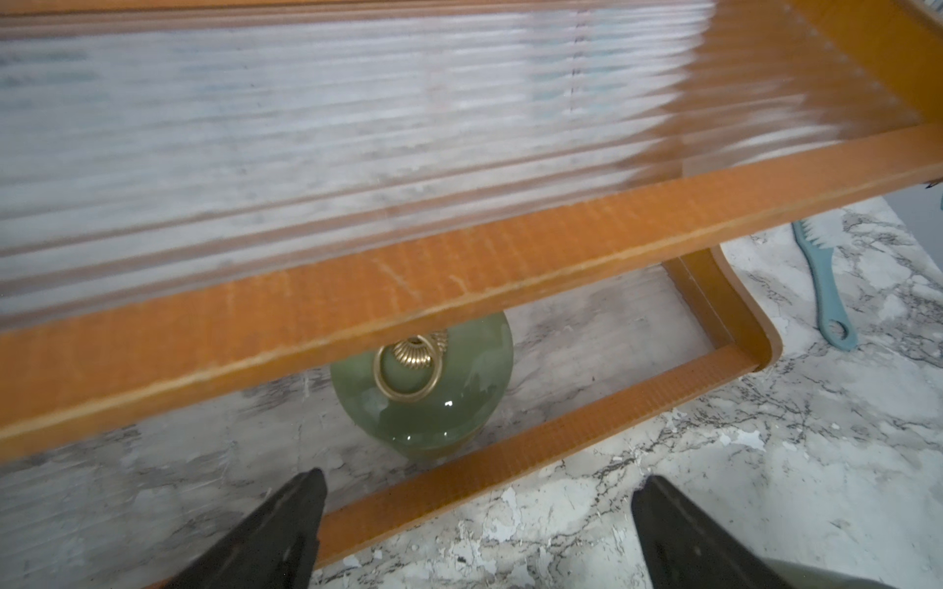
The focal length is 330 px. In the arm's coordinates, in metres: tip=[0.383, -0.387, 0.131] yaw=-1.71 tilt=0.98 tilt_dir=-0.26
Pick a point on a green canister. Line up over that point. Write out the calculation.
Green canister: at (424, 393)
Going straight down, the gripper lands at: (448, 489)
Gap right in the picture ≈ -0.016 m
Gap up in the picture ≈ 0.028 m
Picture right, in the arm's axes = (cos(yaw), sin(yaw)) = (cos(-1.71), sin(-1.71)) = (-0.139, -0.990)
Picture up, in the arm's axes = (-sin(yaw), cos(yaw)) = (0.990, -0.139)
Move = gap right * picture right + gap up * picture up = -0.016 * (-0.139, -0.990) + 0.028 * (0.990, -0.139) = (0.030, 0.012) m
Goal = tip + move = (0.383, -0.387) + (0.030, 0.012) = (0.413, -0.375) m
Distance to move = sqrt(0.030^2 + 0.012^2) = 0.032 m
Already lined up (within 0.02 m)? 0.032 >= 0.02, so no
